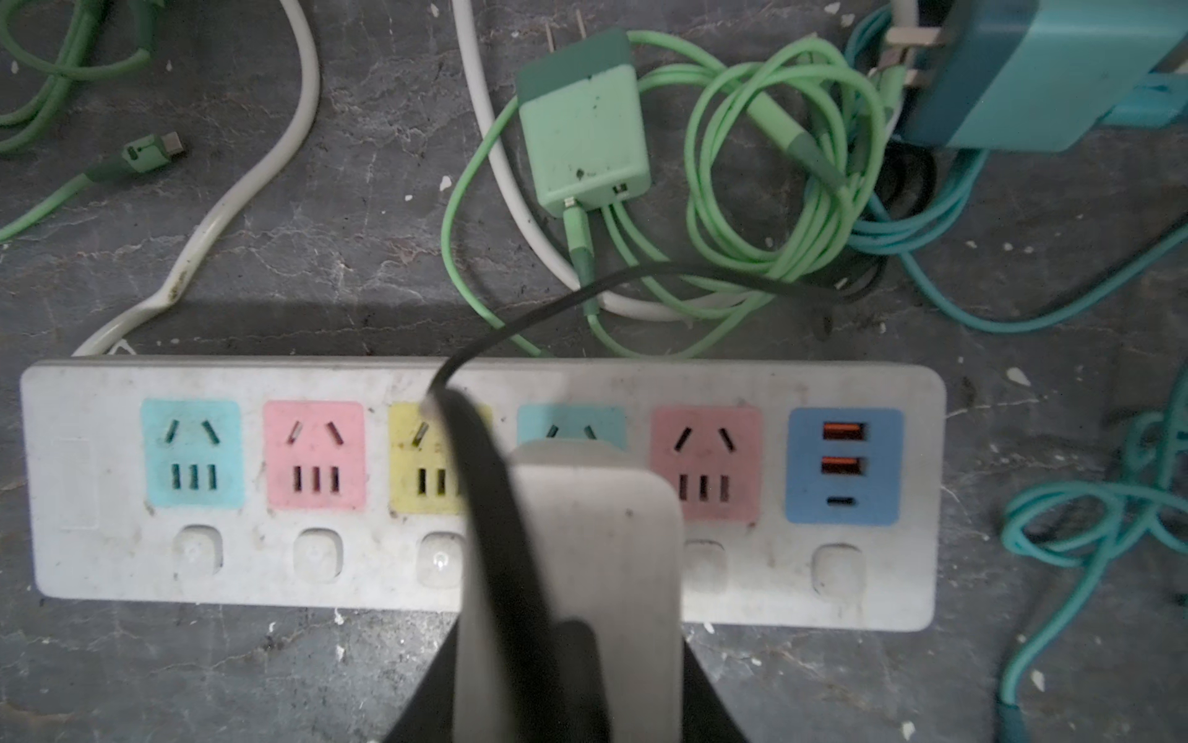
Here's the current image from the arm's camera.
If this photo were printed on thin paper and viewed from the back against a light, which side would the power strip be on, left or right?

right

After turning the image 90 degrees counterclockwise, is the power strip below or above the free pink socket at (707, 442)?

below

